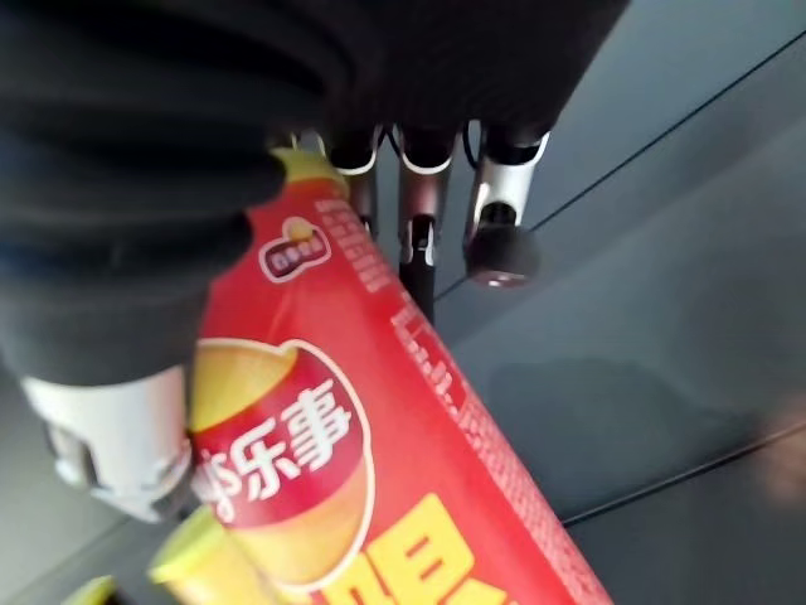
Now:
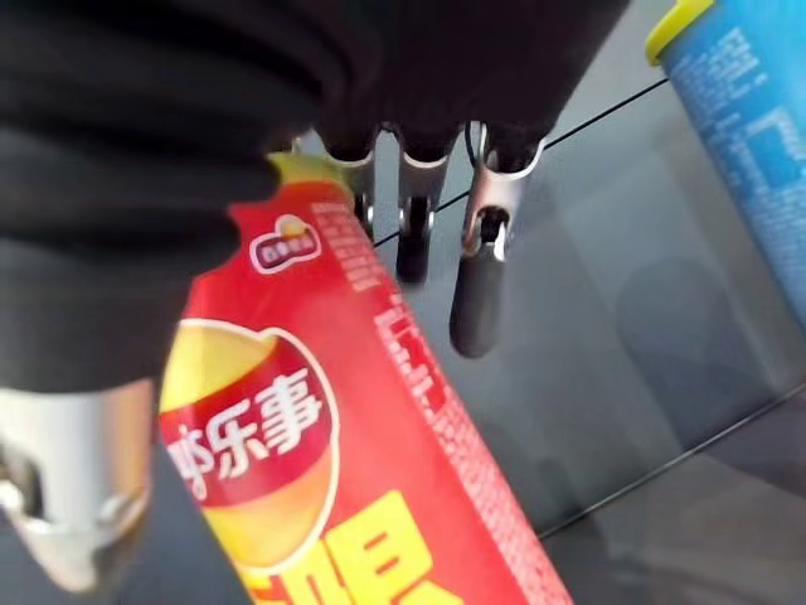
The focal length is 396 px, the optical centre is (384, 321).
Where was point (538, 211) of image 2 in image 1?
[685, 184]
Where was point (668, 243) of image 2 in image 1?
out of view
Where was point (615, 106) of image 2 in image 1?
[770, 55]
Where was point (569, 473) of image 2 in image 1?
[716, 412]
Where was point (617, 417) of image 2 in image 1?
[765, 366]
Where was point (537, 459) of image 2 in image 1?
[685, 403]
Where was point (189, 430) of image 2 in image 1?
moved
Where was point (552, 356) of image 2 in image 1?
[700, 318]
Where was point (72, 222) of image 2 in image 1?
on the gripper
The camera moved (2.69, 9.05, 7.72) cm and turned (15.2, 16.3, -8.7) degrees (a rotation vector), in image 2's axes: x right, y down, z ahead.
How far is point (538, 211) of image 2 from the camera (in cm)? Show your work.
Same point in image 1: (685, 184)
Lens distortion: small
Corrected for the turn = (685, 184) rotated by (-15.2, -16.3, 8.7) degrees = (535, 336)
Disparity in y = 336 - 211 = 125 px
Pixels from centre = 336 - 321 = 15 px
Depth = (focal length * move down - pixels from centre * move ahead) / disparity = (396 * 9.05 - 15 * 7.72) / 125 = (3583.8 - 115.8) / 125 = 3468 / 125 = 27.7 cm
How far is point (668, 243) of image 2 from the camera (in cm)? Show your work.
Same point in image 1: out of view, so can't triangulate
Depth by eye ≈ 26.6 cm
